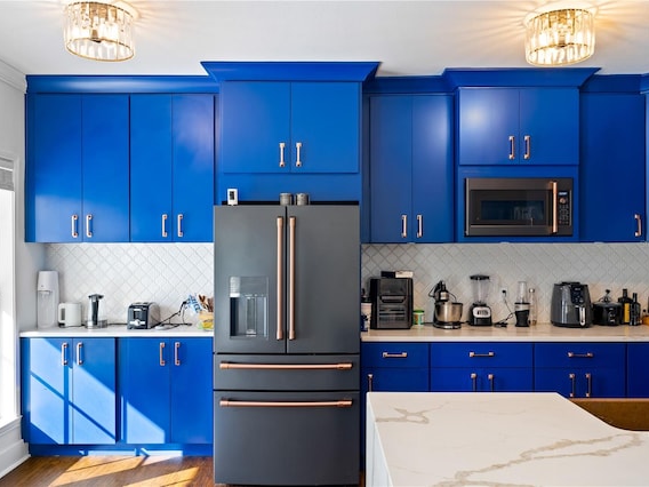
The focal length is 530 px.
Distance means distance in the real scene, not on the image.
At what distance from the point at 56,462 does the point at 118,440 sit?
1.36 feet

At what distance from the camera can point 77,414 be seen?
3.41 m

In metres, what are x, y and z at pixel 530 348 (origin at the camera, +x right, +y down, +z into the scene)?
(1.27, 0.65, 3.28)

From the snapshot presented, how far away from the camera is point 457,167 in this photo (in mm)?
3492

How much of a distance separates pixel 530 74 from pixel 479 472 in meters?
2.85

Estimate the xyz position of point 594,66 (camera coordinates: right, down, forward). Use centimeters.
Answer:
(170, -111, 334)

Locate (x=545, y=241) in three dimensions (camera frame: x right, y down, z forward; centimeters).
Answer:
(144, -1, 346)

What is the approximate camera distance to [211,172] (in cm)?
354

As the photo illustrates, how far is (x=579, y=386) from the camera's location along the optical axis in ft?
10.7

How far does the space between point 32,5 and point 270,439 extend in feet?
8.30

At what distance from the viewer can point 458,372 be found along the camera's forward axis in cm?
327

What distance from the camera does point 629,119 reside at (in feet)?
11.6

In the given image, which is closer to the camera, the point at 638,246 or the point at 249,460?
the point at 249,460

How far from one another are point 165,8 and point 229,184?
1.15m

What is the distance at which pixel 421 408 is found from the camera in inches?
70.5

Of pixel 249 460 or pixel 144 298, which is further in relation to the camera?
pixel 144 298

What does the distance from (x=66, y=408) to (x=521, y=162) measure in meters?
3.37

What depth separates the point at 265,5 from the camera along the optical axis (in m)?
2.43

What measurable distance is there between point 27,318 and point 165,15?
7.45 ft

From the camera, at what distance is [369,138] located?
3543mm
